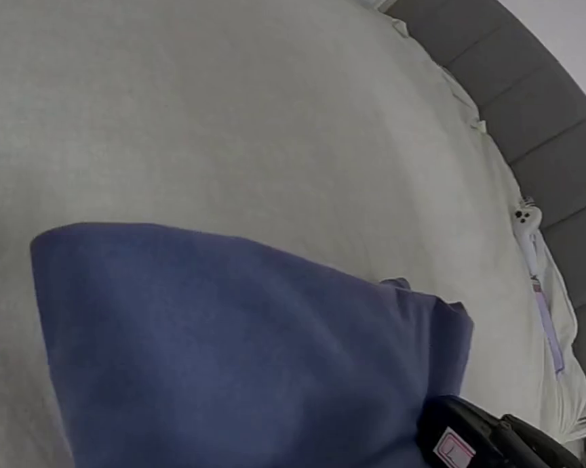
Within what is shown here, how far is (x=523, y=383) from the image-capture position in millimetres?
386

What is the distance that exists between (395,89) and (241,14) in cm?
26.5

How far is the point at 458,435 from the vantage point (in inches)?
6.77

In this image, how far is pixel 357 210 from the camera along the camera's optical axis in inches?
10.22

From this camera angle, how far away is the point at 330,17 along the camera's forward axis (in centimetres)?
52.2

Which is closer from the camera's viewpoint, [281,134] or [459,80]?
[281,134]

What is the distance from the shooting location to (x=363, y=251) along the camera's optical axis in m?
0.241

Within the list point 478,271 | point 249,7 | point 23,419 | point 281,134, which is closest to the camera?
point 23,419

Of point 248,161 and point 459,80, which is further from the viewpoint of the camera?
point 459,80

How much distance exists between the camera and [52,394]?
3.41 inches

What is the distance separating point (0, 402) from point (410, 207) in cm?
32.2

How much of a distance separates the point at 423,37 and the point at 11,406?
1.160 m

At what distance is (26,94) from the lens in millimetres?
131

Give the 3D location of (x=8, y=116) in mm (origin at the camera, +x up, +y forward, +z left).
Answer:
(54, 120, 106)

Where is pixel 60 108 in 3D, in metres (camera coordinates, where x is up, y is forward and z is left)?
(0.059, 0.139, 0.093)

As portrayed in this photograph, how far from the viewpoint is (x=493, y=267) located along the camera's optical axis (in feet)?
1.498

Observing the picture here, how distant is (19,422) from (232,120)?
0.604 feet

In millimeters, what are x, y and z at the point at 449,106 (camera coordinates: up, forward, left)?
(255, 710, -309)

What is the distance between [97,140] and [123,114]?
0.024 m

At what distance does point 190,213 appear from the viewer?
15.8 cm

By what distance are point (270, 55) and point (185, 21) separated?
0.251 feet

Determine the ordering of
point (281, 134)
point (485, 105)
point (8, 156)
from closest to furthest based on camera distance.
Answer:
point (8, 156), point (281, 134), point (485, 105)

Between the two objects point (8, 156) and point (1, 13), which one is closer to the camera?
point (8, 156)
